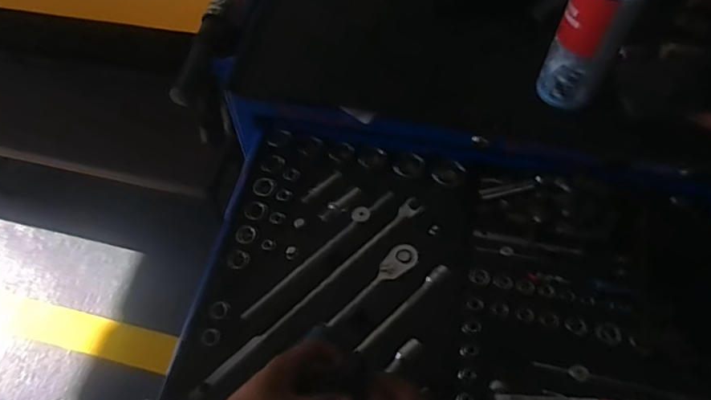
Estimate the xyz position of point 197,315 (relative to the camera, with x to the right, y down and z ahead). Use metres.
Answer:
(-0.179, 0.130, 0.556)

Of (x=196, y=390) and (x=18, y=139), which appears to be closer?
(x=196, y=390)

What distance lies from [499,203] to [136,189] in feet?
5.204

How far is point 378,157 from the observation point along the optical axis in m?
0.673

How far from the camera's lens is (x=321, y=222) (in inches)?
24.91

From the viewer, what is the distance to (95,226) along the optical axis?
1.878m

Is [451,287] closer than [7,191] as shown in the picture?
Yes

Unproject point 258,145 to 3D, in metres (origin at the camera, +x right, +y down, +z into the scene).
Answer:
(-0.133, -0.074, 0.674)

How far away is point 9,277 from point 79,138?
1.766 ft

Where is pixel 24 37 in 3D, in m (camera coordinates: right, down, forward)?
(-1.012, -0.496, 1.448)

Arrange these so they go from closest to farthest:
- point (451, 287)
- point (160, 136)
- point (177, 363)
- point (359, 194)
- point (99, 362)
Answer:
point (177, 363) < point (451, 287) < point (359, 194) < point (99, 362) < point (160, 136)

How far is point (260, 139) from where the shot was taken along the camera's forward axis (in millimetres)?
675

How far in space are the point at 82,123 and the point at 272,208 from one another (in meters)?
1.444

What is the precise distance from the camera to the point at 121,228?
6.291 ft

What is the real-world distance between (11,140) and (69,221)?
38.0cm

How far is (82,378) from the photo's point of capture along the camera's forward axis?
4.471 ft

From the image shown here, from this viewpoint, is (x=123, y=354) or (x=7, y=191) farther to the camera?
(x=7, y=191)

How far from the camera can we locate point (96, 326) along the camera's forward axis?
56.62 inches

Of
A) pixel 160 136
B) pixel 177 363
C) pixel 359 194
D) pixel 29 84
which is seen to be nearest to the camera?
pixel 177 363

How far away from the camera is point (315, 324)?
0.574 m

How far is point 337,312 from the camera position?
58.1 centimetres

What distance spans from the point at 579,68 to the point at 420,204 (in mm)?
239

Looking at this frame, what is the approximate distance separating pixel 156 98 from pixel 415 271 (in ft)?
5.241
